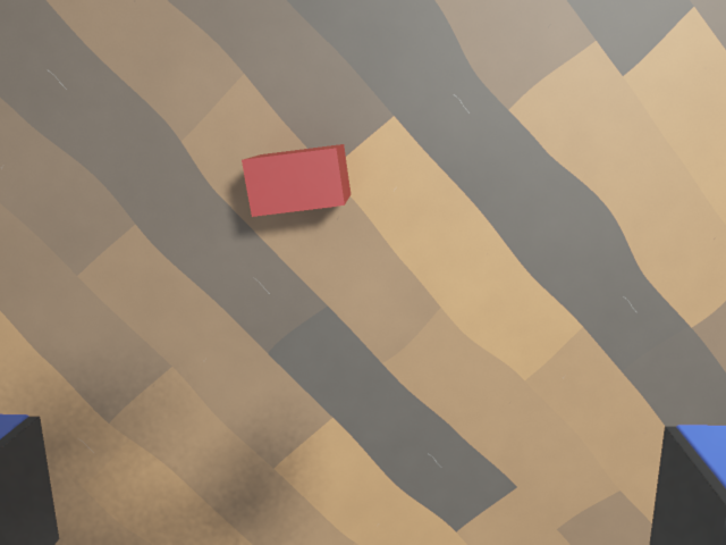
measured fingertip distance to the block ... 22.4 cm
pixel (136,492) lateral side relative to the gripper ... Left
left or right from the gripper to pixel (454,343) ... Right
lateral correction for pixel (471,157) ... Right: 4.0 cm
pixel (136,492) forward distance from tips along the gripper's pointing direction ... 25.4 cm
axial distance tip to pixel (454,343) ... 26.1 cm
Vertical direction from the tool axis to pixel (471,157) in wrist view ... Up
